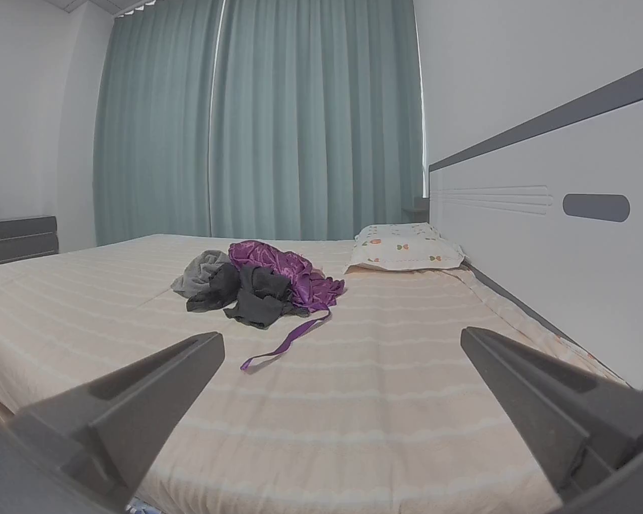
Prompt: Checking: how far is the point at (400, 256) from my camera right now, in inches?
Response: Close to 36.9 inches.

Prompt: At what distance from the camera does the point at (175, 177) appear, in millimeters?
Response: Around 2065 millimeters.

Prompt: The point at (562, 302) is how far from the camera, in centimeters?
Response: I'd say 37.6 centimeters.

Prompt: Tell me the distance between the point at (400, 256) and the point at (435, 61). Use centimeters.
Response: 113.1 centimeters

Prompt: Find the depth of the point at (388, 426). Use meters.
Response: Approximately 0.307 meters.

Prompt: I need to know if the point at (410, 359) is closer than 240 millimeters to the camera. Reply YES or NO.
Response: NO.

